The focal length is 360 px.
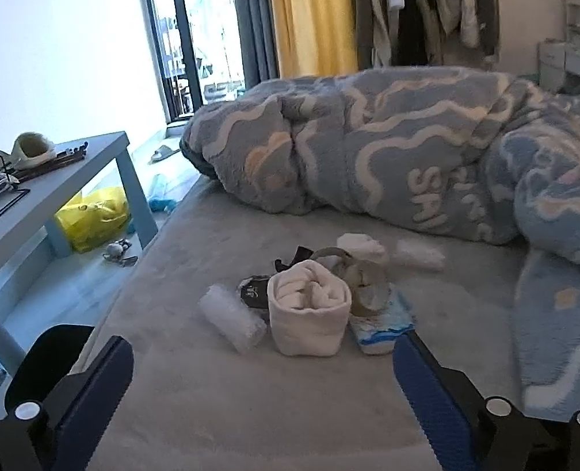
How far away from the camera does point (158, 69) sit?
7.168 feet

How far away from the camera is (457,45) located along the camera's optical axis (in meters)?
1.749

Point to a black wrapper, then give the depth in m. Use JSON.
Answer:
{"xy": [258, 293], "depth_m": 0.341}

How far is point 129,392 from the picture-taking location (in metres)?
0.258

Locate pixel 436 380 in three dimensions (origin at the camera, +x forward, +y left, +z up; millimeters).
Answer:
(82, -39, -38)

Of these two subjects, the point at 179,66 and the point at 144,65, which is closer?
the point at 144,65

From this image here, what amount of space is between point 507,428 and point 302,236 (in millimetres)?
400

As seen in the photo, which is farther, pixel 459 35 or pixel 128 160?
pixel 459 35

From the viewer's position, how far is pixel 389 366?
0.276 metres

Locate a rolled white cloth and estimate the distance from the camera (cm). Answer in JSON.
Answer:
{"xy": [309, 304], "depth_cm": 28.5}

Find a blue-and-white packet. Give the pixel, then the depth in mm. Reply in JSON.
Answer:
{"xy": [384, 324], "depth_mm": 297}

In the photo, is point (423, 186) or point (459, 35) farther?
point (459, 35)

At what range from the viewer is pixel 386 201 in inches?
17.14

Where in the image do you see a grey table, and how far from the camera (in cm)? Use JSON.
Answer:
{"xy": [33, 218], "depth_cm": 58.6}

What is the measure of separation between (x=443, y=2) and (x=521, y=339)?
6.614ft

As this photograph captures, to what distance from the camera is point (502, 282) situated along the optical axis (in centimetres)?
35.9

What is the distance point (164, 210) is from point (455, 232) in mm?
1256

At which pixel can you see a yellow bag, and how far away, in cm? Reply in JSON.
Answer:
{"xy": [94, 218], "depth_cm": 124.0}

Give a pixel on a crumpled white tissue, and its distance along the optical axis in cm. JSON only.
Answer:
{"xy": [232, 318], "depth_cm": 28.8}

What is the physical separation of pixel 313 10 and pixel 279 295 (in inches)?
74.91

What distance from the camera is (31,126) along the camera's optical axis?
3.599ft

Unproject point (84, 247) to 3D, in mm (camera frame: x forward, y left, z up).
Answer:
(1249, 820, -46)

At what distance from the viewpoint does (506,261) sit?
387 mm
